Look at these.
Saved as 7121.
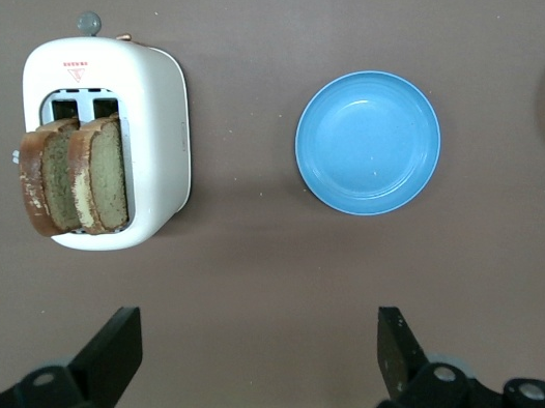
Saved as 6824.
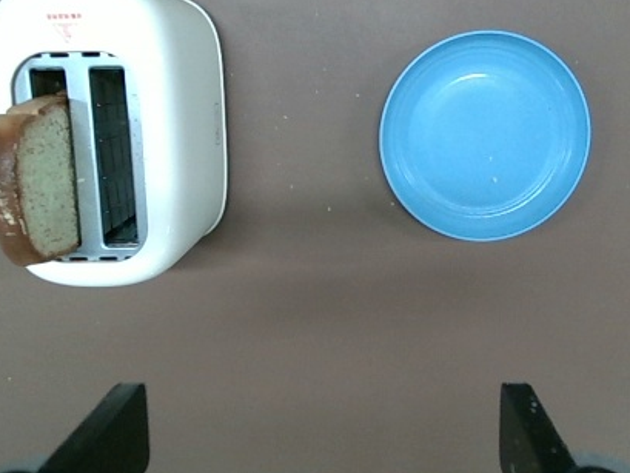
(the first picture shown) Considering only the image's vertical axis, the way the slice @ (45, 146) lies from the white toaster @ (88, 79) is down.
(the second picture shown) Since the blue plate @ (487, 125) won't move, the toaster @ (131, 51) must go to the right in the image to meet it.
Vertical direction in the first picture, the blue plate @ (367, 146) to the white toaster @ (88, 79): up.
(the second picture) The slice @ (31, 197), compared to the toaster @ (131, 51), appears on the left side in the image.
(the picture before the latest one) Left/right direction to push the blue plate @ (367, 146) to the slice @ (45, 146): left.
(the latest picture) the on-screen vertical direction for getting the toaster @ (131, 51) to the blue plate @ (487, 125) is down
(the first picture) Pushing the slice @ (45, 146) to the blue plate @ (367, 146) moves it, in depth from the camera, farther
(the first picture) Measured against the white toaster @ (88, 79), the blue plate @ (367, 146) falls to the right in the image.
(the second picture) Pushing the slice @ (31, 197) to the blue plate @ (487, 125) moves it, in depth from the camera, farther
